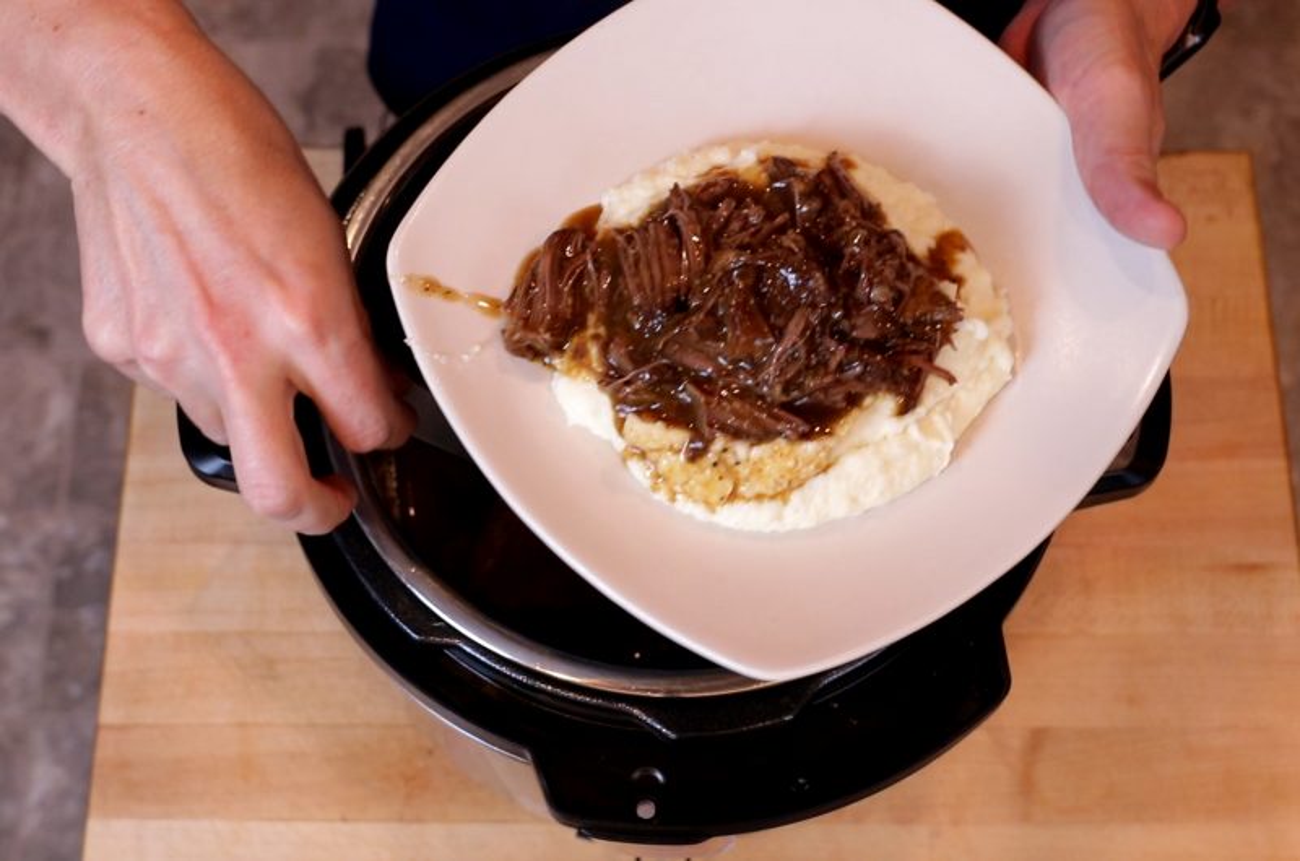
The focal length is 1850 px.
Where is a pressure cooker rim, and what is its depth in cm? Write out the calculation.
Location: (371, 494)
Opposite edges: (390, 129), (561, 679)
Span in pixels = √((561 − 390)² + (679 − 129)²) = 576 px
Real span ≈ 18.0 cm
Depth = focal length × real span ÷ span in pixels = 1850 × 18.0 ÷ 576 = 57.8 cm
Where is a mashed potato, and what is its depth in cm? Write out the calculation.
Location: (862, 436)
Opposite edges: (618, 449), (1008, 312)
Span in pixels = √((1008 − 618)² + (449 − 312)²) = 413 px
Real span ≈ 12.3 cm
Depth = focal length × real span ÷ span in pixels = 1850 × 12.3 ÷ 413 = 55.1 cm
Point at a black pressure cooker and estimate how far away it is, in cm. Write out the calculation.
Location: (577, 647)
Opposite edges: (187, 428), (870, 793)
Span in pixels = √((870 − 187)² + (793 − 428)²) = 774 px
Real span ≈ 24.0 cm
Depth = focal length × real span ÷ span in pixels = 1850 × 24.0 ÷ 774 = 57.4 cm
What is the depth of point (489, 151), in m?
0.573
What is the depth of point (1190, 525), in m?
0.719
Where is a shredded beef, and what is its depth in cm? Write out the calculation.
Location: (745, 307)
Opposite edges: (507, 311), (956, 304)
Span in pixels = √((956 − 507)² + (311 − 304)²) = 449 px
Real span ≈ 13.4 cm
Depth = focal length × real span ÷ span in pixels = 1850 × 13.4 ÷ 449 = 55.2 cm
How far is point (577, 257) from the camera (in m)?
0.565
